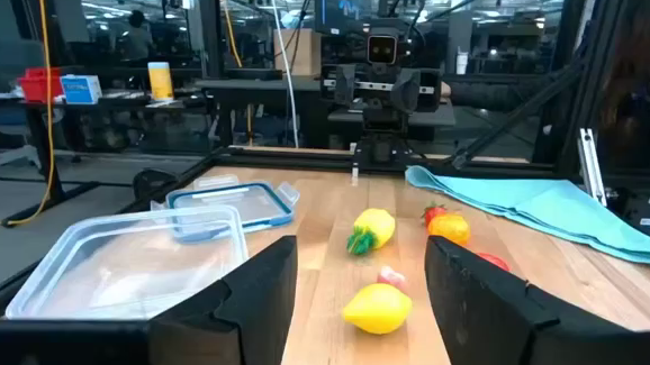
camera-to-surface at [181, 16] distance: 3.41m
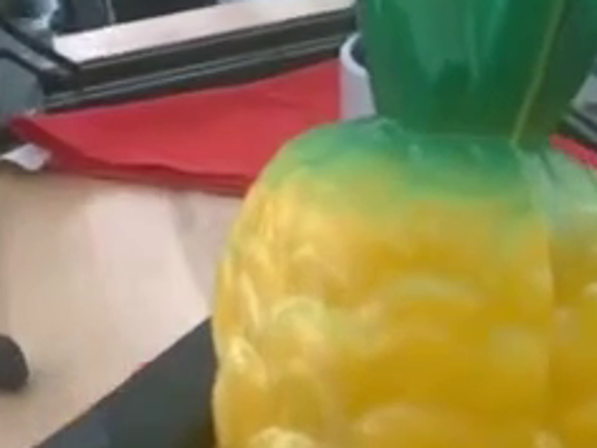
camera-to-surface at [211, 201] distance: 0.49m
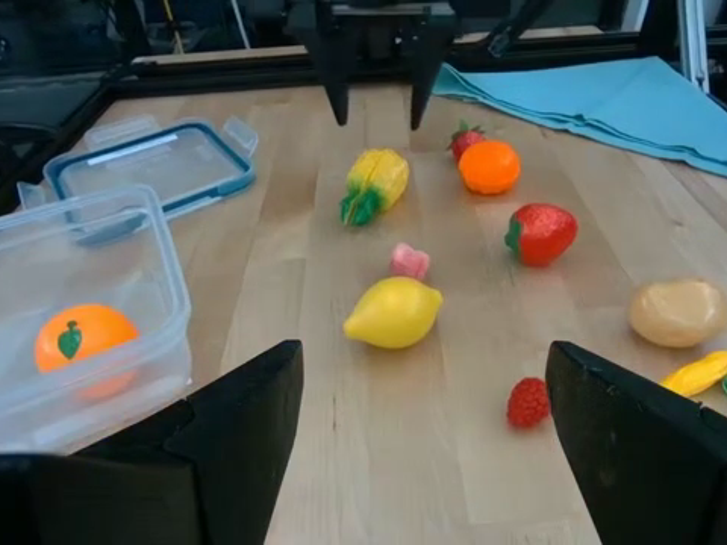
camera-to-surface at [462, 129] distance: 0.51m
